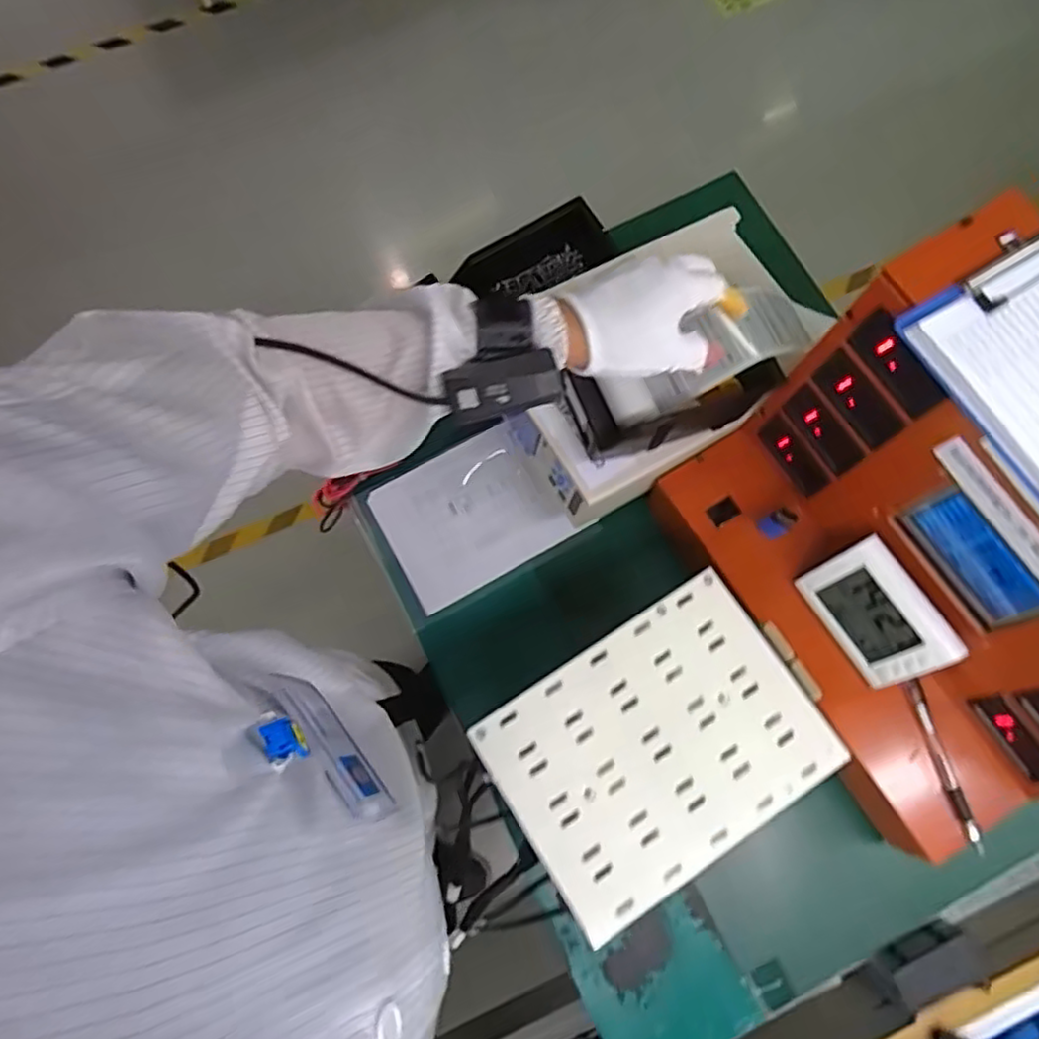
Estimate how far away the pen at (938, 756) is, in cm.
56.6
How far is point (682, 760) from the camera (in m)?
0.505
